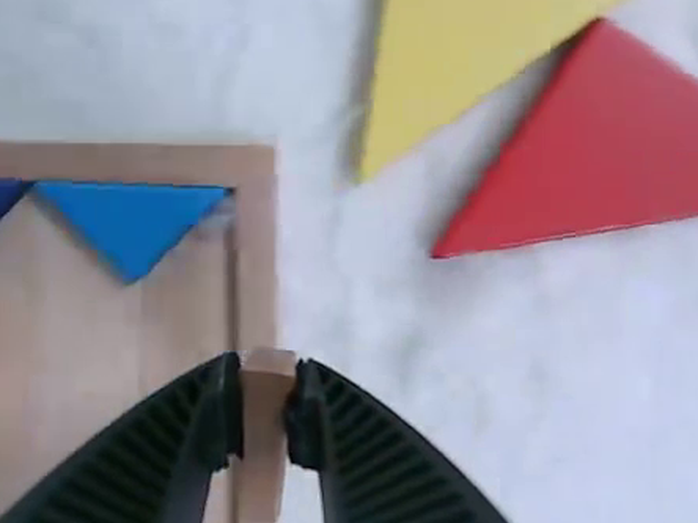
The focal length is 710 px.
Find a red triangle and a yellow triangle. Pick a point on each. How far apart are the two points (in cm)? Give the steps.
Red triangle: at (613, 148), depth ≈ 17.0 cm
Yellow triangle: at (478, 7), depth ≈ 17.0 cm
Gap across the image ≈ 4.6 cm
Depth gap = 17.0 − 17.0 = 0.0 cm
Total distance = √(gap across the image² + depth gap²) = √(4.6² + 0.0²) = 4.6 cm
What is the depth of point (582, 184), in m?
0.171
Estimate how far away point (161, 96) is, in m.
0.185
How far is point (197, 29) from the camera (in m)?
0.183
